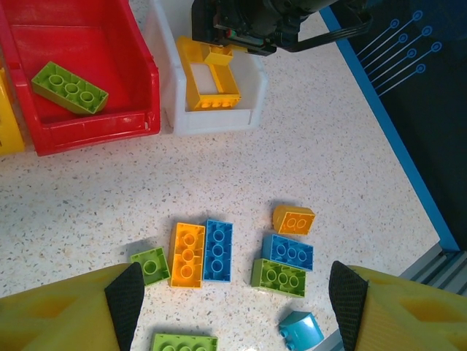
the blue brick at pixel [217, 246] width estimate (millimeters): 30
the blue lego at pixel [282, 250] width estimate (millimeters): 32
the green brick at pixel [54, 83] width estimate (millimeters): 36
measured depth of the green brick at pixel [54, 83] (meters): 0.30
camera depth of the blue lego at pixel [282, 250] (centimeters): 35
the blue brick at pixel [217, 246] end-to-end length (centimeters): 6
